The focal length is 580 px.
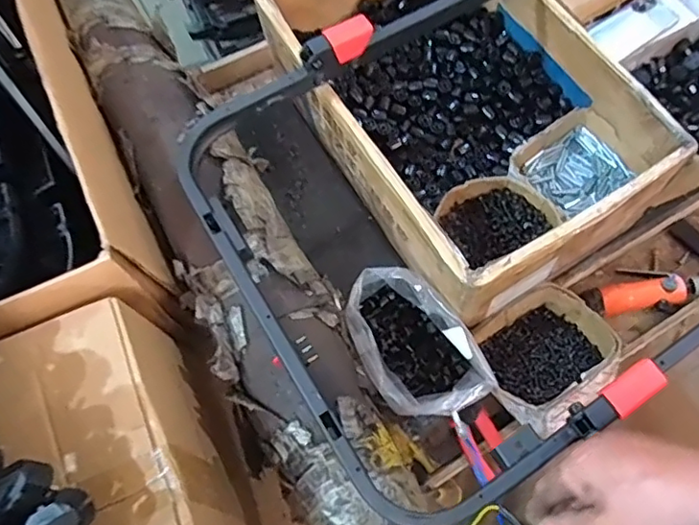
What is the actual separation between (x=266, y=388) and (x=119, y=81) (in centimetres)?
41.1

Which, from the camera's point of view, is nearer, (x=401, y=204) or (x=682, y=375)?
(x=401, y=204)

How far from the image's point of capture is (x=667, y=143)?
0.687 meters

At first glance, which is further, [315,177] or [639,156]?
[315,177]

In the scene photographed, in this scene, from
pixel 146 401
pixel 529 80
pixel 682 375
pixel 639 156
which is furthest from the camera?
pixel 682 375

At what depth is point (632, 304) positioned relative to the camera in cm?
75.2

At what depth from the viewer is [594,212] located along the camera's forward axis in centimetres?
61.1

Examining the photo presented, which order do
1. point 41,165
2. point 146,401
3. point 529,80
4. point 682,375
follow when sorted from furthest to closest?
point 682,375 > point 529,80 > point 41,165 > point 146,401

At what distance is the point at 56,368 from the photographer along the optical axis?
530mm

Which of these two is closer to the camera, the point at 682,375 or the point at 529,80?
the point at 529,80

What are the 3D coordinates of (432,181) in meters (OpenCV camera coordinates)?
(0.123, -0.116, 0.818)

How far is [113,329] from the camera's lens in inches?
20.99

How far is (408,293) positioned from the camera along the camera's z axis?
700mm

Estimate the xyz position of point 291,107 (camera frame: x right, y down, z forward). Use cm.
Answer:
(-8.3, -23.8, 90.0)

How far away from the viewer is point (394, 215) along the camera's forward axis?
2.262 ft

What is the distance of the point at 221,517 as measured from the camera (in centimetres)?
55.1

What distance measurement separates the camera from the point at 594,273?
80.0 cm

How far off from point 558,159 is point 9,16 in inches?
27.42

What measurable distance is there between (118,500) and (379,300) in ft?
1.188

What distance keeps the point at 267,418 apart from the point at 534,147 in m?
0.484

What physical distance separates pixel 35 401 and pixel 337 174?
49.5cm

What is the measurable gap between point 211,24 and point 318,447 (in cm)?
126.8

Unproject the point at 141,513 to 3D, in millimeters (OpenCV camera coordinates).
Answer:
(-158, 195, 487)
